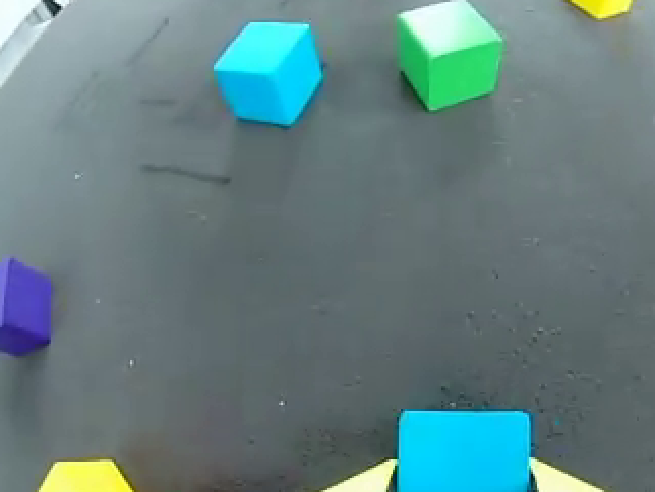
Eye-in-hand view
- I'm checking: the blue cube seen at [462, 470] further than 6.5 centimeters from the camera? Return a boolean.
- True
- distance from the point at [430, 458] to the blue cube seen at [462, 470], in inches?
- Approximately 0.3 inches
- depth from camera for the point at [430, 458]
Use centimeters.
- Approximately 8.7 centimeters
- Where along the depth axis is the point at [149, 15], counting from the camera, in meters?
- Approximately 0.254 meters
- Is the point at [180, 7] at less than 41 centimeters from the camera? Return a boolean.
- True
